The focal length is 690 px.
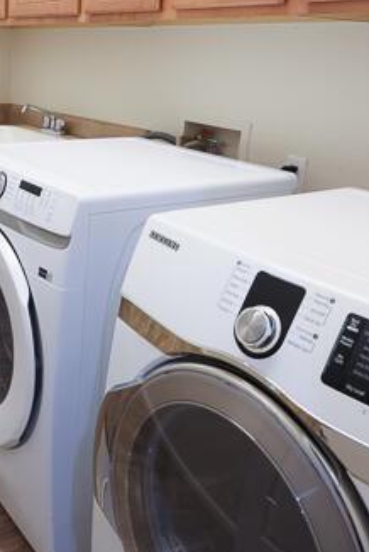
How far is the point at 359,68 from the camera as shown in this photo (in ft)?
5.77

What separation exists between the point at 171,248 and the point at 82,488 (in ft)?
2.44

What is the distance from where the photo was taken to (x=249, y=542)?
1.02 metres

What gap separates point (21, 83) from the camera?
3.25 meters

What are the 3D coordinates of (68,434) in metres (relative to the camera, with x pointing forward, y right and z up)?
(1.47, -0.25, -0.34)

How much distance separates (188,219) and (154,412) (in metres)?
0.32

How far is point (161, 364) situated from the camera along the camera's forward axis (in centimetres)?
104

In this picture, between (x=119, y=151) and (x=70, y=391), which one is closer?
(x=70, y=391)

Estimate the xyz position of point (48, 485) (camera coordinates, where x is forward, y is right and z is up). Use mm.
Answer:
(1508, -306, -468)

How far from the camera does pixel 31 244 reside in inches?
57.1

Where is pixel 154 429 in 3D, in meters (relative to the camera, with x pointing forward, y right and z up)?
(1.10, -0.05, -0.24)

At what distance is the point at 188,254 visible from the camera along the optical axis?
1.04m

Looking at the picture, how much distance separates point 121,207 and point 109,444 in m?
0.48

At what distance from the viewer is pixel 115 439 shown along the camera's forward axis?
3.80 feet

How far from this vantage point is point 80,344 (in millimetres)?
1414

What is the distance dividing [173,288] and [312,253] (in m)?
0.20

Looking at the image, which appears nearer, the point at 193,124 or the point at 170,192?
the point at 170,192

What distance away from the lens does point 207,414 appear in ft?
3.27

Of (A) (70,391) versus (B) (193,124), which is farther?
(B) (193,124)

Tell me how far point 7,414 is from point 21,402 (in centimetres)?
8

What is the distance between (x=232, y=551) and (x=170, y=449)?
176 mm
